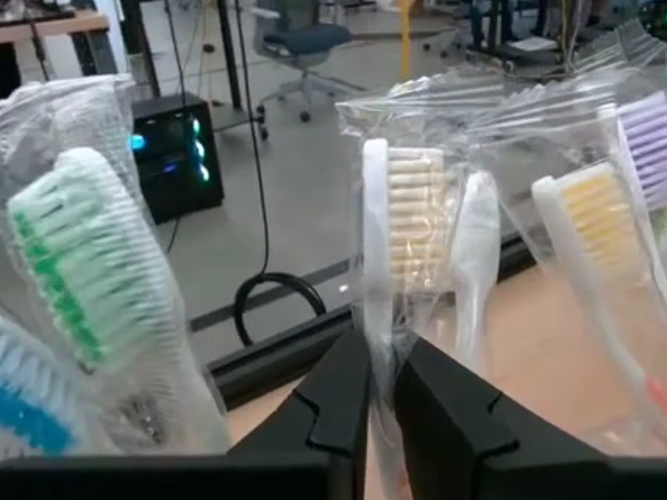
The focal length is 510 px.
what depth is the surface at (230, 107) at
A rough figure will do.
11 feet
In the actual world, the surface at (463, 480) is how far from the surface at (266, 191)? A rough figure will do.
8 feet
What's the distance from my viewpoint to the surface at (266, 191)? A rough figure will do.
8 feet
Give the depth of the surface at (263, 161) relative to the camera. A rough figure will do.
9 feet
Tell me which of the surface at (317, 114) and the surface at (313, 163) sits nearer to the lens.
the surface at (313, 163)
How distant is the surface at (317, 114) from the surface at (280, 396)? A rough figure will do.
11 feet
what's the real distance the surface at (230, 107) to the surface at (313, 163)
A rough figure will do.
3 feet
Which is farther from the spot the photo was taken from, the surface at (463, 480) or the surface at (280, 396)?
the surface at (280, 396)
